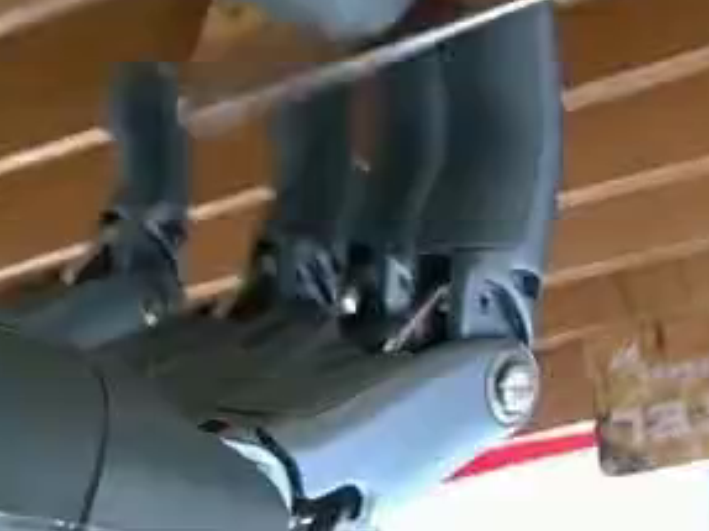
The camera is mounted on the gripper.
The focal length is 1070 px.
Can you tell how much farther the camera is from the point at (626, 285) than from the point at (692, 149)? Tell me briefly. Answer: Around 4.6 cm deeper.
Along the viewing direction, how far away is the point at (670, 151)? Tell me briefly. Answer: Roughly 19.3 cm.
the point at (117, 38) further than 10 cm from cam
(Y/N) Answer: Y
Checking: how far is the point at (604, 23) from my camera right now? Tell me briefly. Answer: Approximately 18.1 cm.
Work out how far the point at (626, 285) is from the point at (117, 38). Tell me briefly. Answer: Around 12.2 cm, point to point.
